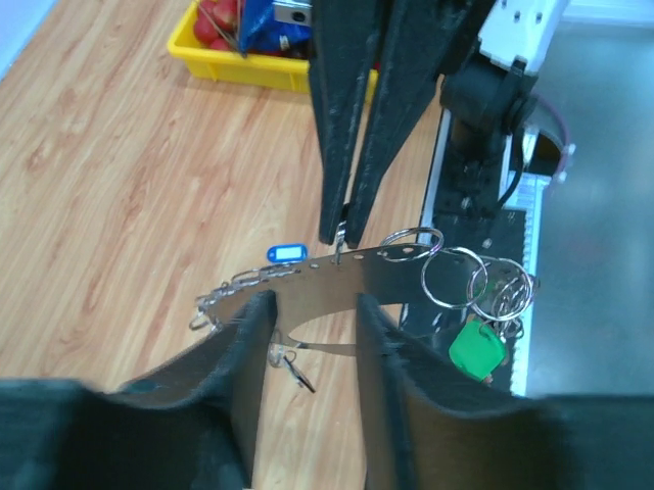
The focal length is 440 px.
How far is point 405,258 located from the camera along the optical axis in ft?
0.50

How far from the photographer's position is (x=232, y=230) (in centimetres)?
54.4

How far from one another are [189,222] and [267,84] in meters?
0.23

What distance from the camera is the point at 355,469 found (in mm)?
420

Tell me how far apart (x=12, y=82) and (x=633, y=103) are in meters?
0.92

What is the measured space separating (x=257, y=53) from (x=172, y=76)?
0.543 feet

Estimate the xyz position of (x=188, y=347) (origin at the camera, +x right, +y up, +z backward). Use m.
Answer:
(-0.030, -0.022, -0.094)

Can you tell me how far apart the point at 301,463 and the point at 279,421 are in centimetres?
4.6

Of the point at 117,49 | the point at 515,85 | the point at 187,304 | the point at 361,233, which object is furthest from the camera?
the point at 117,49

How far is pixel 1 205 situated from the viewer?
59.6cm

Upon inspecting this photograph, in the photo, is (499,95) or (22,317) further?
(22,317)

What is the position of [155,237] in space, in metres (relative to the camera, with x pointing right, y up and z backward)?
(-0.216, 0.010, -0.550)

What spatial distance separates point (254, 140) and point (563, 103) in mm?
407

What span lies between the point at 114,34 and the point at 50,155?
0.817ft

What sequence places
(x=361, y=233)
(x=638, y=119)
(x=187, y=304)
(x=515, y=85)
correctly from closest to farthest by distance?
(x=361, y=233), (x=515, y=85), (x=187, y=304), (x=638, y=119)

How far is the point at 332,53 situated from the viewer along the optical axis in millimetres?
129

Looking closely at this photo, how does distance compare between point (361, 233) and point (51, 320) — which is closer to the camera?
point (361, 233)

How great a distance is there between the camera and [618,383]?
1.406 feet

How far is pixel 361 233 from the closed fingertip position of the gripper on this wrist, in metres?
0.03

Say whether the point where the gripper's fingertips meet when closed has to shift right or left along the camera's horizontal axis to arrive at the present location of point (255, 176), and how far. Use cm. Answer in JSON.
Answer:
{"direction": "left", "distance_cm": 8.8}

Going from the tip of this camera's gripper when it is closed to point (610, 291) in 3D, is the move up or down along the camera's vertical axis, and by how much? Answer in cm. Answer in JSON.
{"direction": "down", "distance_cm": 3.0}

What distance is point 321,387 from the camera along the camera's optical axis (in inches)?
17.93

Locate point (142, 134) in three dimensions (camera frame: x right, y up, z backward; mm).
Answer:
(-265, 159, -625)

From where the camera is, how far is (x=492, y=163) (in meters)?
0.54

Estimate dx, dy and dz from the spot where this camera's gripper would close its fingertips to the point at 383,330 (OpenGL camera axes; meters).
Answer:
(0.021, -0.005, 0.027)

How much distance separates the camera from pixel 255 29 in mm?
556

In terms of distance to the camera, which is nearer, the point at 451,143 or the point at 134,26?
the point at 451,143
